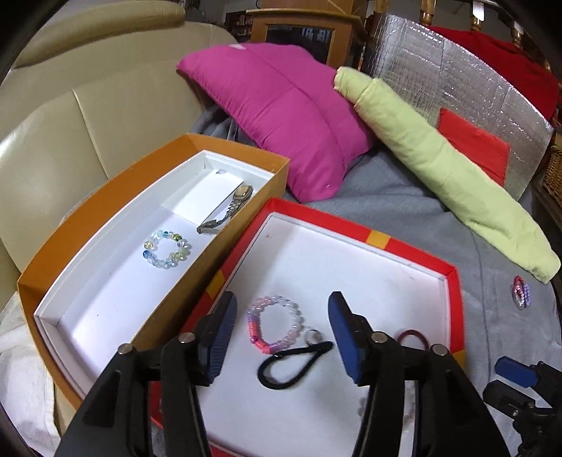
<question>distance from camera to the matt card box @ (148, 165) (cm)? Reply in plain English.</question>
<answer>From the lens, the matt card box @ (148, 165) is about 26.0 centimeters away.</answer>
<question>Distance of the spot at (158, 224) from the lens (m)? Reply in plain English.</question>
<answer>The camera sees the spot at (158, 224) at a depth of 0.243 meters.</answer>
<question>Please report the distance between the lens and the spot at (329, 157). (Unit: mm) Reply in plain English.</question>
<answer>In camera coordinates, the spot at (329, 157) has a depth of 318 millimeters.</answer>
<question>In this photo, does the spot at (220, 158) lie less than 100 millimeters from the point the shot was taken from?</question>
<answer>No.</answer>
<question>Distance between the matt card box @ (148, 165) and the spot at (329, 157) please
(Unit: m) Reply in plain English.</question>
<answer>A straight line from the matt card box @ (148, 165) to the spot at (329, 157) would be 0.279 meters long.</answer>
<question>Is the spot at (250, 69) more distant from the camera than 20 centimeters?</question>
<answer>Yes.</answer>
